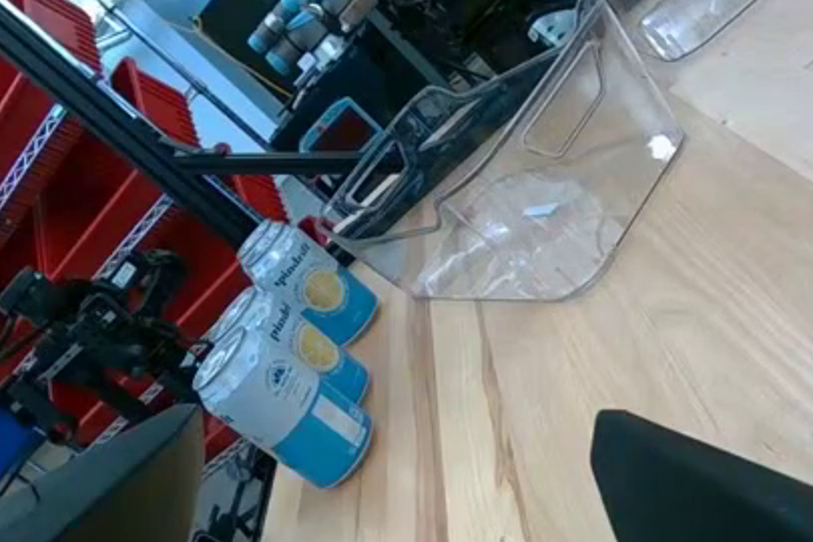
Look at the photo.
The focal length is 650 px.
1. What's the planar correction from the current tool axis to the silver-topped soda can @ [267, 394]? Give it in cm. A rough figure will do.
6 centimetres to the left, 14 centimetres down
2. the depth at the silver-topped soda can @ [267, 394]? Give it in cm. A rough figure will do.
approximately 43 centimetres
